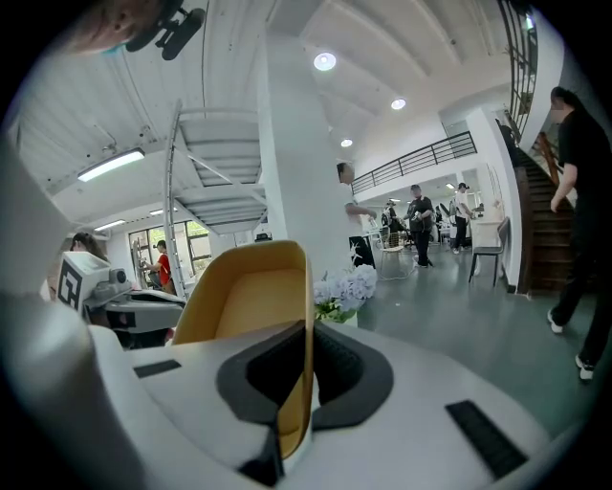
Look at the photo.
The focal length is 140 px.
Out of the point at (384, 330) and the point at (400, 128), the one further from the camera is the point at (400, 128).
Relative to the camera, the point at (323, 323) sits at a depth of 10 cm.
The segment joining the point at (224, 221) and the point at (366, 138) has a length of 613 cm.
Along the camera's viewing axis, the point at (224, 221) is 129 cm out.
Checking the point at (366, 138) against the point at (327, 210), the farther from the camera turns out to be the point at (366, 138).
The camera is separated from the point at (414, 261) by 259 cm.
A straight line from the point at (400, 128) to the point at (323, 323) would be 667 cm long.
